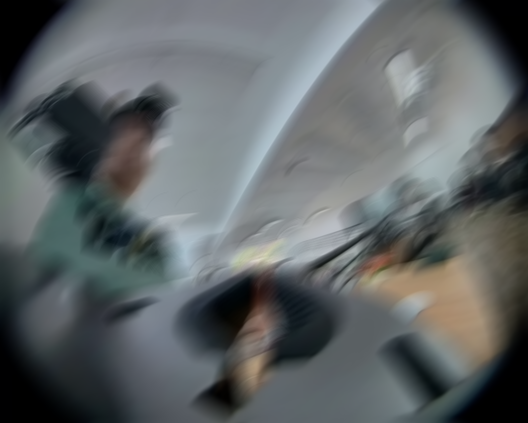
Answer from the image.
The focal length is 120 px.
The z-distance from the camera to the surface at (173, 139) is 6.8 feet.
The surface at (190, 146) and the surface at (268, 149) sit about 7.3 feet from each other.
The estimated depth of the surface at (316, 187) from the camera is 20.5 feet.
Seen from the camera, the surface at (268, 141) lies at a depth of 4.0 feet.
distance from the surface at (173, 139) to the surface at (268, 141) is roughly 7.4 feet
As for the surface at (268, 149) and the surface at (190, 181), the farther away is the surface at (190, 181).
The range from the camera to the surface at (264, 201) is 18.6 feet.
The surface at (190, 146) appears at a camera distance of 7.8 feet.
